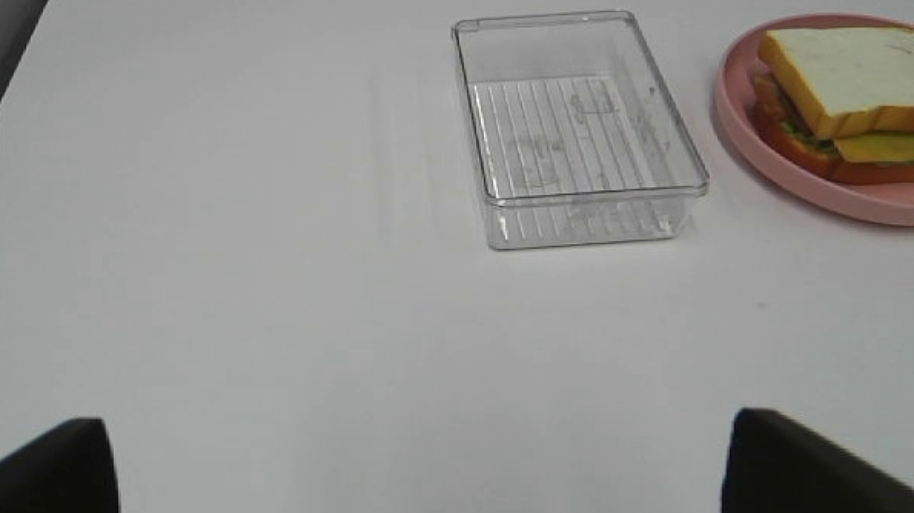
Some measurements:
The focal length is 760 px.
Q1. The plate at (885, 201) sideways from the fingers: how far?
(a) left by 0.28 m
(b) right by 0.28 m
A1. (b)

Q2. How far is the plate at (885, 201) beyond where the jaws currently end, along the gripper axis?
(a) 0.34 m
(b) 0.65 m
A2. (a)

